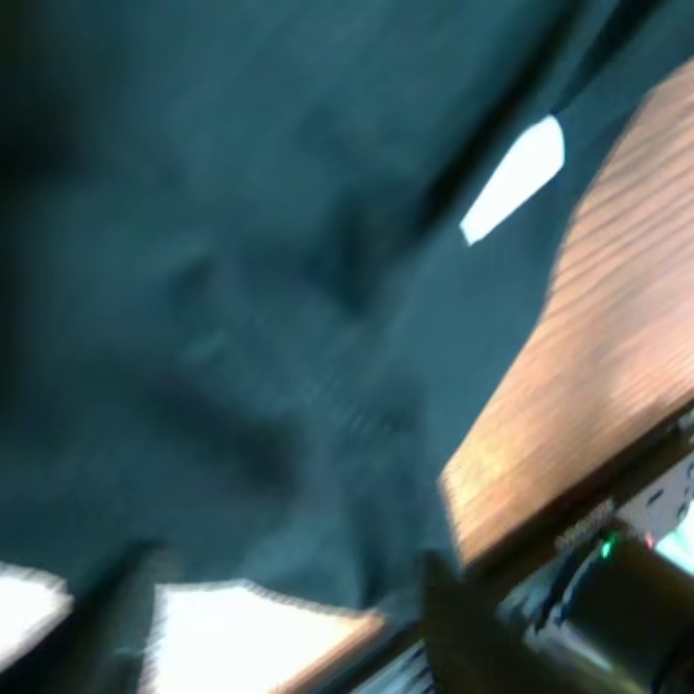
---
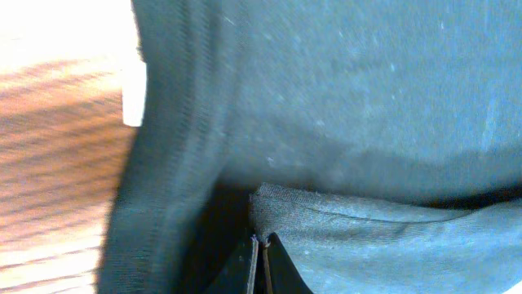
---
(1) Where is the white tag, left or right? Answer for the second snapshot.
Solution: Left.
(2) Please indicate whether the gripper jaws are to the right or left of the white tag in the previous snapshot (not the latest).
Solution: Left.
